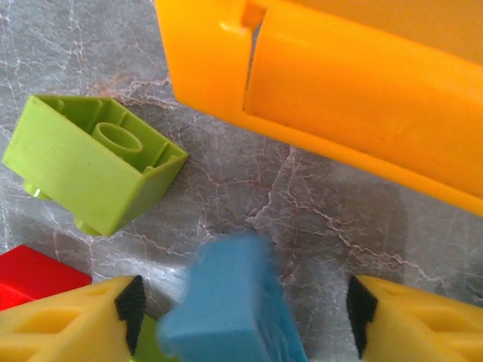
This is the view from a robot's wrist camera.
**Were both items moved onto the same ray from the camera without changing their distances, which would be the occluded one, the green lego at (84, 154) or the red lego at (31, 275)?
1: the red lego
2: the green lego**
1

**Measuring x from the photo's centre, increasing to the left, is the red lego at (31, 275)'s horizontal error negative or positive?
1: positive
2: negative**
1

